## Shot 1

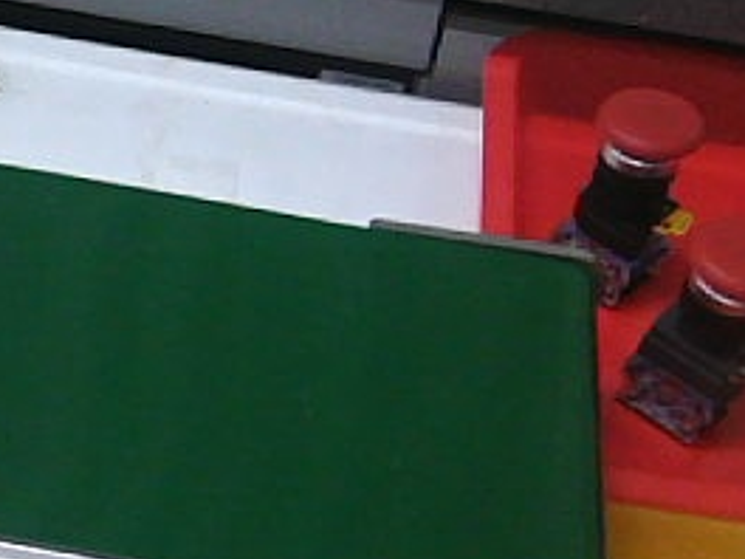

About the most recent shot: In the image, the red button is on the right.
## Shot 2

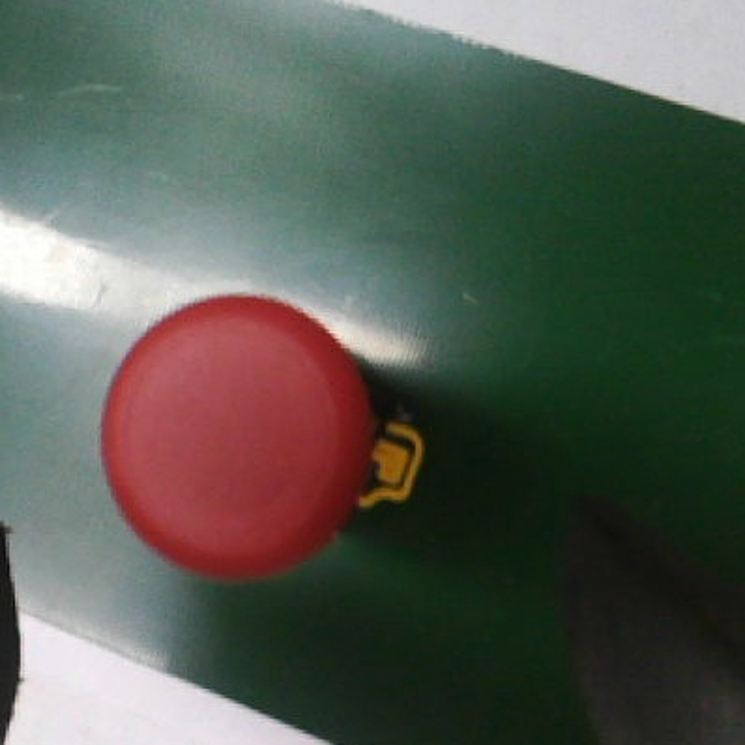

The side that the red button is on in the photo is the left.
